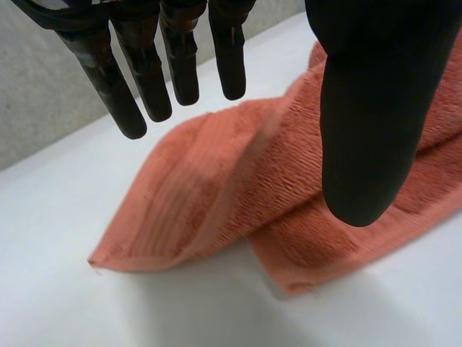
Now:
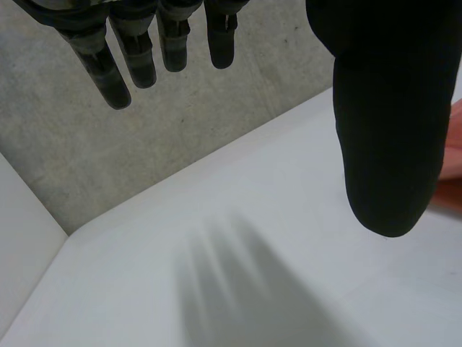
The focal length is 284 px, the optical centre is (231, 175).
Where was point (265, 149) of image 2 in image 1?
[104, 136]
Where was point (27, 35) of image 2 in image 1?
out of view
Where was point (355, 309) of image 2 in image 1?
[117, 286]
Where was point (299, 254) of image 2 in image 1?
[91, 240]
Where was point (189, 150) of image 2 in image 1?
[23, 141]
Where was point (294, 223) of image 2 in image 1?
[98, 210]
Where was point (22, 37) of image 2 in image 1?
out of view
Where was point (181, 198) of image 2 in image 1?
[0, 198]
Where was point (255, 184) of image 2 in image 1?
[80, 174]
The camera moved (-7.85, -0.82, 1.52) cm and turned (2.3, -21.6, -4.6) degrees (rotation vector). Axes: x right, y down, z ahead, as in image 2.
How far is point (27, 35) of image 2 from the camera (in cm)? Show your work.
Match in image 1: out of view, so can't triangulate
Depth ≈ 54.4 cm
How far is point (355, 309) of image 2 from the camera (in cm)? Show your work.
Match in image 1: (117, 286)
Lens distortion: small
Corrected for the turn = (117, 286) rotated by (-2.3, 21.6, 4.6) degrees = (221, 285)
Parallax in x = 221 - 355 = -134 px
Pixels from centre = 221 - 231 = -10 px
Depth = (focal length * move right - pixels from centre * move ahead) / parallax = (284 * (-7.85) - (-10) * 1.52) / (-134) = (-2229.4 - (-15.2)) / (-134) = -2214.2 / (-134) = 16.5 cm
